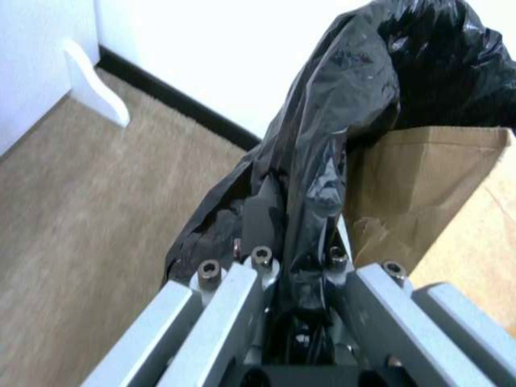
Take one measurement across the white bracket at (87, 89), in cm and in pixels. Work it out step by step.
True size ~ 7.7 cm
Opposite edges: (75, 99), (100, 80)
Apparent size = sqrt((100 - 75)**2 + (99 - 80)**2) = 31 px
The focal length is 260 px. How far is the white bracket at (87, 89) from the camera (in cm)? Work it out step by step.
Depth = focal length * true size / apparent size = 260 * 7.7 / 31 = 64.6 cm
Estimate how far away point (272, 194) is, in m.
0.12
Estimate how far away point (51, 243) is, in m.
0.48
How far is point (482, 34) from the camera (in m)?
0.14
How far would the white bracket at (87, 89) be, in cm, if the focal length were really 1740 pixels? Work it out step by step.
Depth = focal length * true size / apparent size = 1740 * 7.7 / 31 = 432.2 cm
